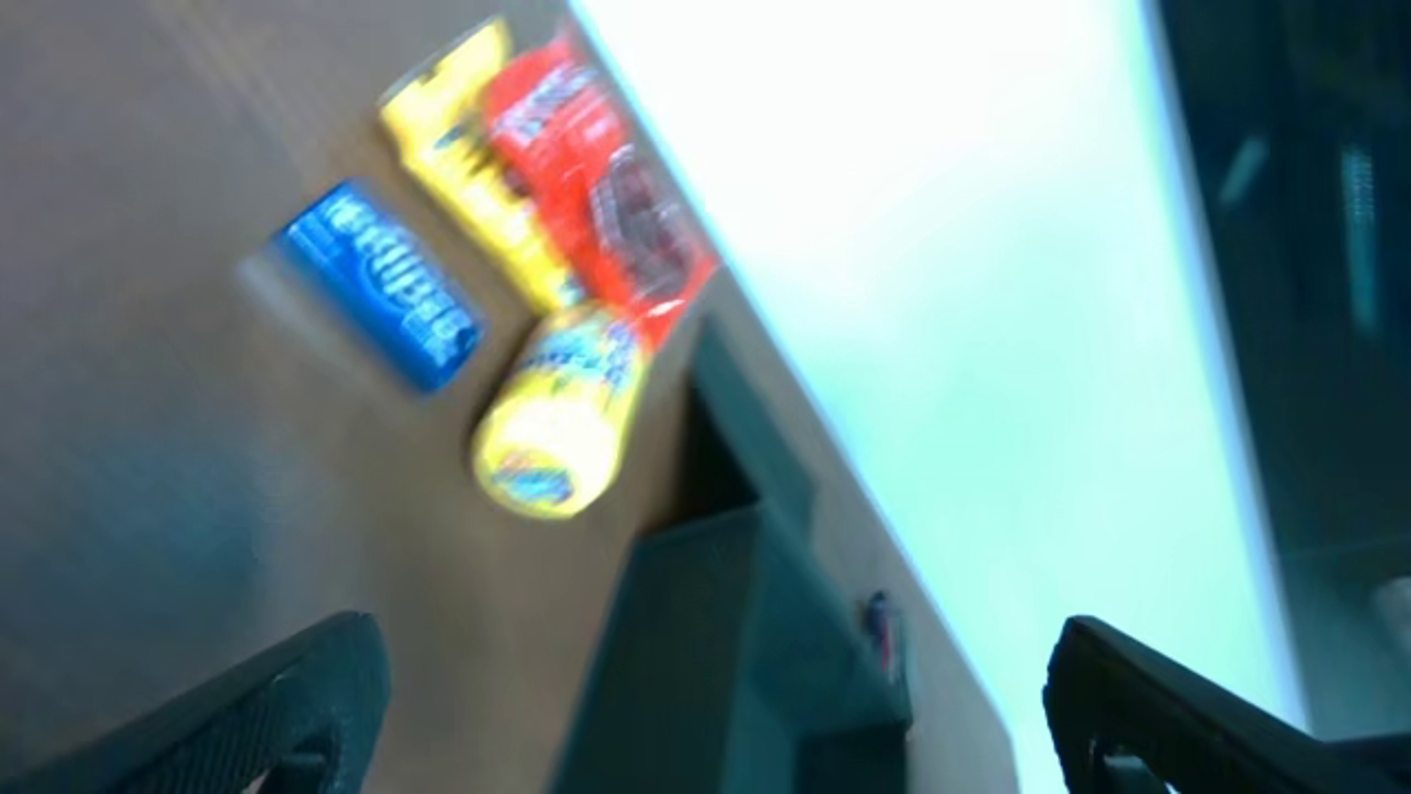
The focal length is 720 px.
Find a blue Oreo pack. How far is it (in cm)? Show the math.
Pixel: (349, 243)
Opposite edges: (314, 206), (461, 361)
Size in the image = √((461 - 314)² + (361 - 206)²) = 214 px
True size ≈ 7.4 cm
Distance from the camera = focal length × true size / size in the image = 720 × 7.4 / 214 = 24.9 cm
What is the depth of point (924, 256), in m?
0.661
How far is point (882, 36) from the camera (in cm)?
56.0
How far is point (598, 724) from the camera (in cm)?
30.1
